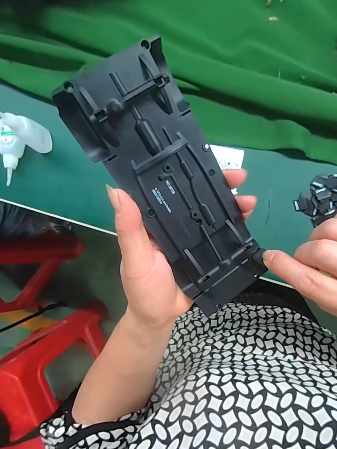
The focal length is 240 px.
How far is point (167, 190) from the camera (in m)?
0.160
